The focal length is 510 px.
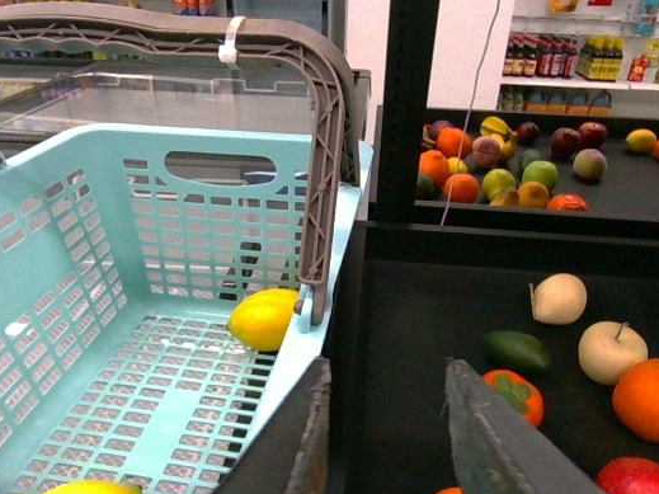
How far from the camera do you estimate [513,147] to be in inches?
53.66

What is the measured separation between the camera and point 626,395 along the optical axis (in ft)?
1.933

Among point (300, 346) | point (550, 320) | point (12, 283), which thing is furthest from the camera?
point (550, 320)

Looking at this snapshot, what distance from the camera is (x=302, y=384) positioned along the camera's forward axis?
0.285 ft

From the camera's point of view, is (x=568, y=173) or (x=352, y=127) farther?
(x=568, y=173)

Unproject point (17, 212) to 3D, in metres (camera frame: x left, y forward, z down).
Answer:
(0.236, 0.387, -0.026)

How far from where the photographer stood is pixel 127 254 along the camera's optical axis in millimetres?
507

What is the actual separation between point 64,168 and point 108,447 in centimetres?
23.2

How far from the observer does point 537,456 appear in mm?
68

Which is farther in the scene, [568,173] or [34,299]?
[568,173]

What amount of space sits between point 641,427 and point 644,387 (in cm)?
4.6

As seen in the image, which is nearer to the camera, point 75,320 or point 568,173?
point 75,320

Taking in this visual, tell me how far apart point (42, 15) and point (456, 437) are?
25.5 cm

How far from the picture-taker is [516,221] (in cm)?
97.2

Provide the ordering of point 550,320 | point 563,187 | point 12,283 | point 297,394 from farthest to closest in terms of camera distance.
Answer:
point 563,187, point 550,320, point 12,283, point 297,394

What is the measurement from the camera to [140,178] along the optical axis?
0.476m

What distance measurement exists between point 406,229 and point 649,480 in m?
0.527

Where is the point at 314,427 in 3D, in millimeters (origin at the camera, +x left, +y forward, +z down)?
(2, 77, 28)

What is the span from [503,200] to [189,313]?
2.528ft

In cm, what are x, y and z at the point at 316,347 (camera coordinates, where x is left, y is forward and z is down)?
(0.5, 21.9, 4.4)

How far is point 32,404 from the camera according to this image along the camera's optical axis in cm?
39.3

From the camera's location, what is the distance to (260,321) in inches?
17.78

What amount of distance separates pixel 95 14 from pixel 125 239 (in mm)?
297
